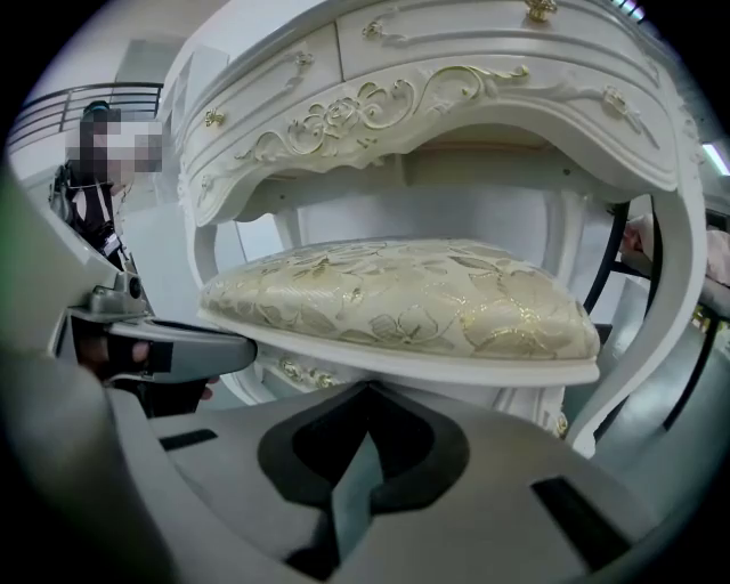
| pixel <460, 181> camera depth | 36.1cm. |
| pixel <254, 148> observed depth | 15.7cm. |
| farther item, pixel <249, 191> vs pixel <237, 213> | Pixel <237, 213>. |
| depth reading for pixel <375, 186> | 44.9cm. |
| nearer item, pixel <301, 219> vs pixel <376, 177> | Pixel <376, 177>. |
